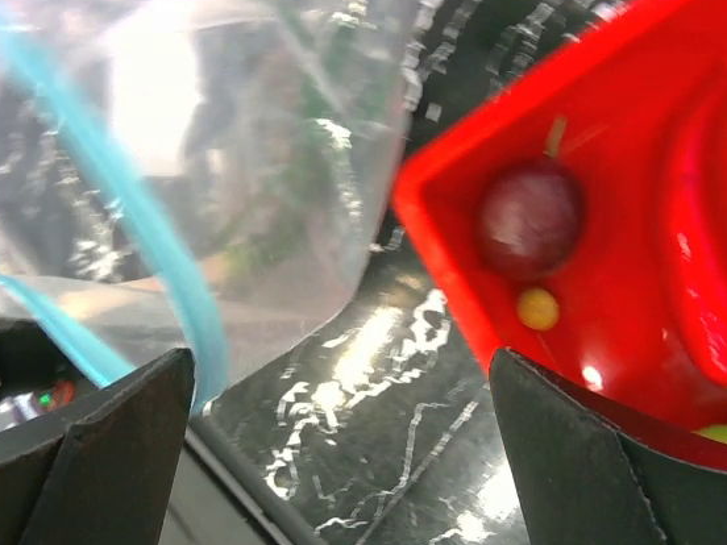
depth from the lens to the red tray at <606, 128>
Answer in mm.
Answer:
about 287 mm
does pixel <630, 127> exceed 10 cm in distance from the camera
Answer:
yes
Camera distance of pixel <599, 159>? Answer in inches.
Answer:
about 11.4 in
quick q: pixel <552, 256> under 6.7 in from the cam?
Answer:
no
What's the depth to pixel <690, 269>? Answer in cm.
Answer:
about 24.3 cm
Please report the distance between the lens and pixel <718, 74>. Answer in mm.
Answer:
about 266 mm
